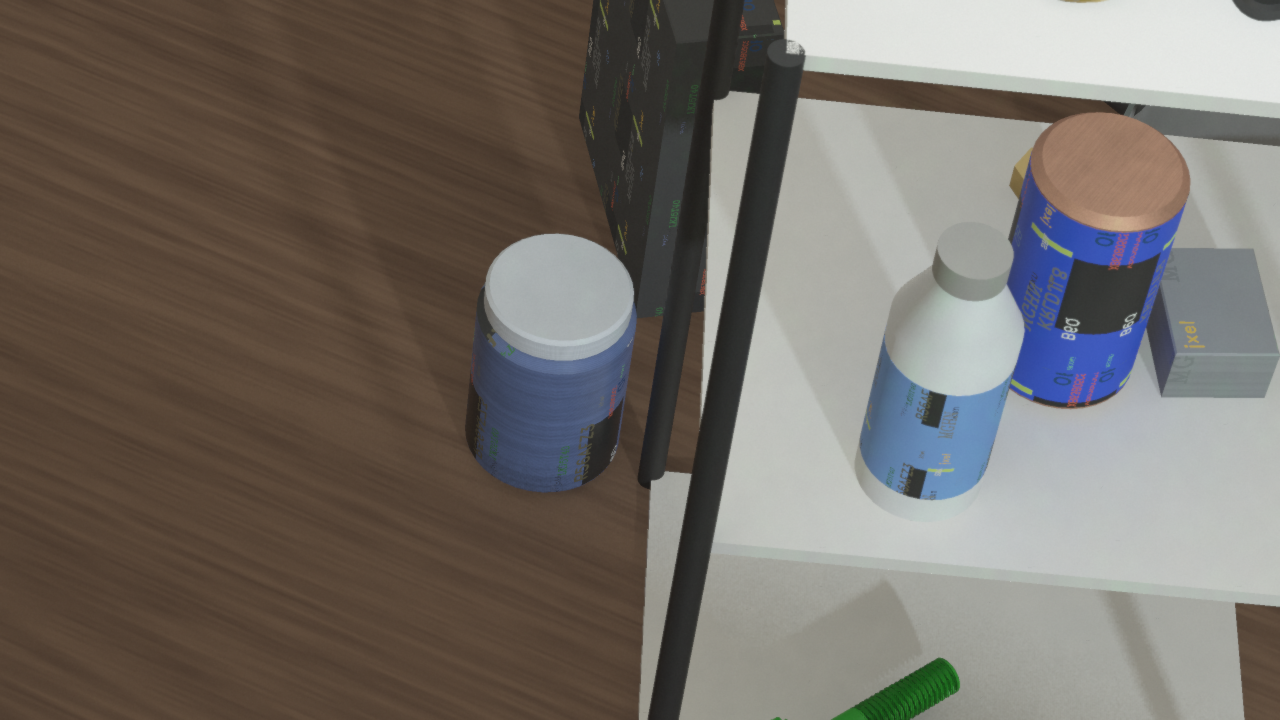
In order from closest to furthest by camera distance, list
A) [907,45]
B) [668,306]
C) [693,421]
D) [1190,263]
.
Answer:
1. [907,45]
2. [1190,263]
3. [668,306]
4. [693,421]

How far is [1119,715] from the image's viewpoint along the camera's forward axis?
1750 mm

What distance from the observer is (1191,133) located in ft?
6.47

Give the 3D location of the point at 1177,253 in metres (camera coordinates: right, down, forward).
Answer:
(0.234, -0.046, 1.526)

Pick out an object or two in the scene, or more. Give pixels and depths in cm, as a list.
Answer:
- can (1091, 253): 142.1 cm
- bottle (942, 379): 138.5 cm

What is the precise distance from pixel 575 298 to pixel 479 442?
0.356ft

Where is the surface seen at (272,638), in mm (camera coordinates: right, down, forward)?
(-182, 138, 1738)

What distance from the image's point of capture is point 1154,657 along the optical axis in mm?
1775

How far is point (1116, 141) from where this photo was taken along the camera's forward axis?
1.44 metres

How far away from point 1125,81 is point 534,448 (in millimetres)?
610

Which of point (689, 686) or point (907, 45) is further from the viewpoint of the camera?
point (689, 686)

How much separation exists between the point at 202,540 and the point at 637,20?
0.35 metres

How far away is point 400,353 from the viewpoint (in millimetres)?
1863

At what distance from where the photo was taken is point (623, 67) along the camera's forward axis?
1.86 meters

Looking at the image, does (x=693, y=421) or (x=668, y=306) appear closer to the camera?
(x=668, y=306)

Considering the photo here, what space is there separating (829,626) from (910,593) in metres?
0.05

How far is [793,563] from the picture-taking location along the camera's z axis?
5.874 ft

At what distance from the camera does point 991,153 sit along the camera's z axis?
5.234 feet
